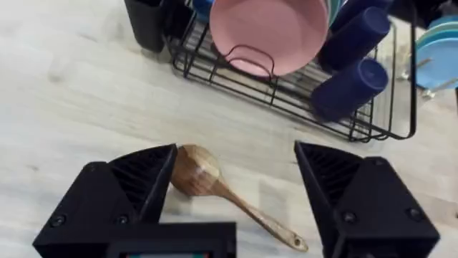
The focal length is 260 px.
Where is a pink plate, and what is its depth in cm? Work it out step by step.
Position in the image: (269, 32)
Opposite edges: (212, 37), (325, 37)
Apparent span = 325 - 212 = 113 px
Physical span ≈ 17.3 cm
Distance from the camera = focal length × physical span / apparent span = 260 × 17.3 / 113 = 39.8 cm
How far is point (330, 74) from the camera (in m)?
0.511
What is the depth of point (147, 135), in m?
0.389
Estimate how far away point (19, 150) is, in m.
0.341
